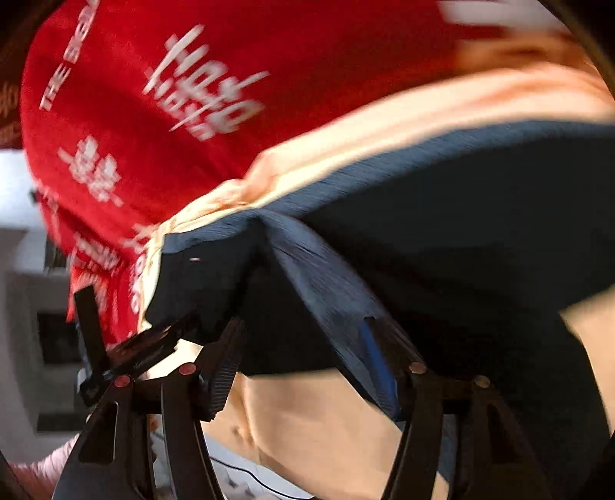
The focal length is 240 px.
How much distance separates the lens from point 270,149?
0.288 meters

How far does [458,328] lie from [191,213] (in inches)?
17.78

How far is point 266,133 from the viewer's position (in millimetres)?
269

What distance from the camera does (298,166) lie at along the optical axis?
0.892ft

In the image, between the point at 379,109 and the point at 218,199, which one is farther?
the point at 218,199

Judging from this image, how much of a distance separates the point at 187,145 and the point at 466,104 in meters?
0.366

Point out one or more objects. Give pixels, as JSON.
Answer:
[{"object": "pants", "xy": [461, 215]}]

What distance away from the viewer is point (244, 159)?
1.042ft

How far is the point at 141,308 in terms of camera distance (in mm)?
587

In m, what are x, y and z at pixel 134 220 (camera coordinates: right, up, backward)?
(-0.453, 0.113, -0.523)

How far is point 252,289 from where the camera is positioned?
0.281 meters

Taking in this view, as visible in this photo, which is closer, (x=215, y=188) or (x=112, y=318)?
(x=215, y=188)

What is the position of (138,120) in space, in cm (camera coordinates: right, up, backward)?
(-25.7, 22.3, -25.8)

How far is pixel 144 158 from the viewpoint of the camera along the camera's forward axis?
1.075ft

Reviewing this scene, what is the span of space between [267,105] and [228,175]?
0.526 feet

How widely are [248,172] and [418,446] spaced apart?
36.1cm

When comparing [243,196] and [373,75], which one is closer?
[373,75]

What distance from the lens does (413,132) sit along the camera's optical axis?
17.6 centimetres
